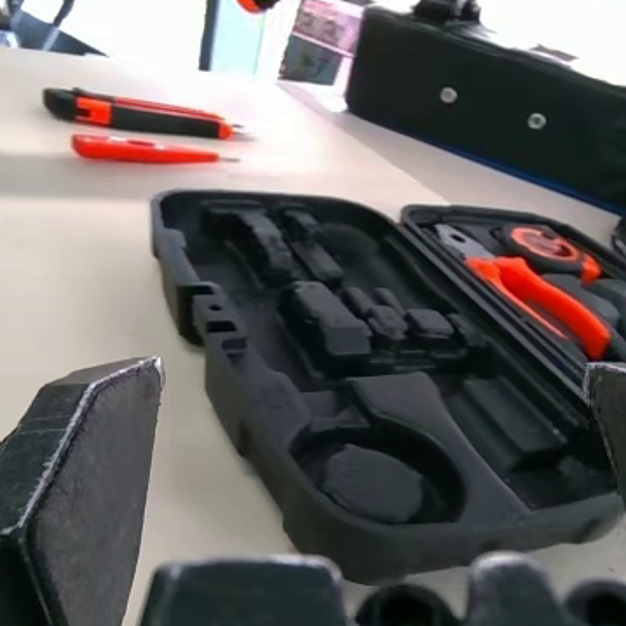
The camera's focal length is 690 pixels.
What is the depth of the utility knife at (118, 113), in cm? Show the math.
True span ≈ 13.8 cm
Opposite edges: (42, 100), (233, 133)
Span in the image = √((233 - 42)² + (133 - 100)²) = 194 px
Distance from the camera = focal length × true span / span in the image = 690 × 13.8 / 194 = 49.1 cm
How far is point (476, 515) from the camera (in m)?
0.205
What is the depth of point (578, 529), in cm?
22.4
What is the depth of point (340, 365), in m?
0.272
